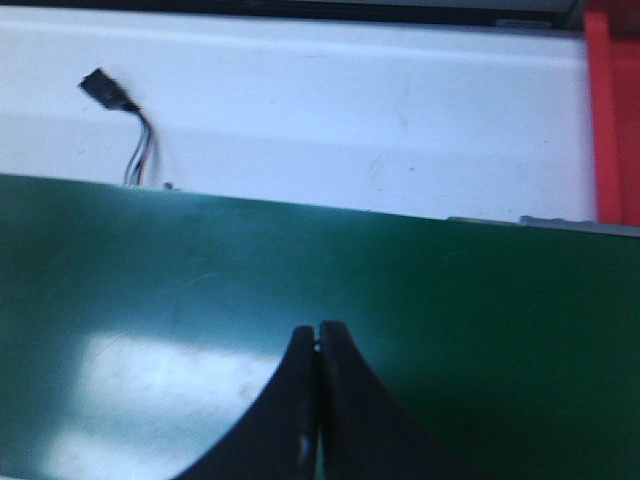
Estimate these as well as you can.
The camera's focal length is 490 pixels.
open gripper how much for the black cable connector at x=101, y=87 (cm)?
around 1.8 cm

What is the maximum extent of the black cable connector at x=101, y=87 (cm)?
around 4.1 cm

